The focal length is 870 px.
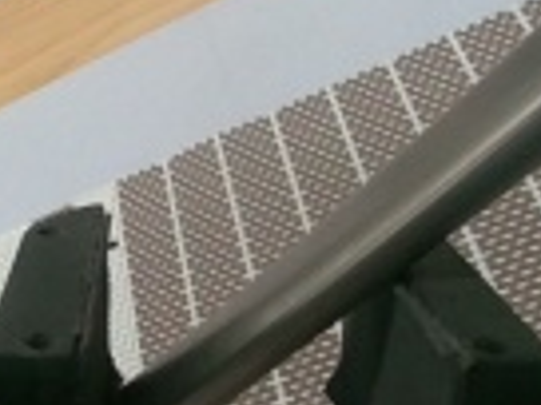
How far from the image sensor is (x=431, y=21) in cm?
18.5

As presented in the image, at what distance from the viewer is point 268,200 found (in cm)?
17.4

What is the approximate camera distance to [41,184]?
20.2 centimetres

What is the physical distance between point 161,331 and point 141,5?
0.127 metres

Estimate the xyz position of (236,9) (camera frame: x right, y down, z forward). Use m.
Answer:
(-0.009, -0.046, 0.211)

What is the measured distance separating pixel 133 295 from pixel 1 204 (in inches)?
2.04

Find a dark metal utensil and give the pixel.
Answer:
(507, 117)

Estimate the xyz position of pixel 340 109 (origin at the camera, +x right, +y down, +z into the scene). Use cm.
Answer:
(1.3, -1.9, 18.0)

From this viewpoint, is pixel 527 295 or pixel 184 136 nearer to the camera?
pixel 527 295

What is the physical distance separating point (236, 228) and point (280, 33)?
5.2 cm

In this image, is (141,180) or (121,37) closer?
(141,180)

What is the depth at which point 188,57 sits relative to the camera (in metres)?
0.207

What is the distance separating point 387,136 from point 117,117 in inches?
2.70

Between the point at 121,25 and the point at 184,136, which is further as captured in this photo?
the point at 121,25

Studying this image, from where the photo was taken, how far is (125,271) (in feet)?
0.582

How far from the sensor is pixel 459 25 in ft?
0.595

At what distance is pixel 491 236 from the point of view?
151 mm

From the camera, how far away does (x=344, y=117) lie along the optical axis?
0.587 feet
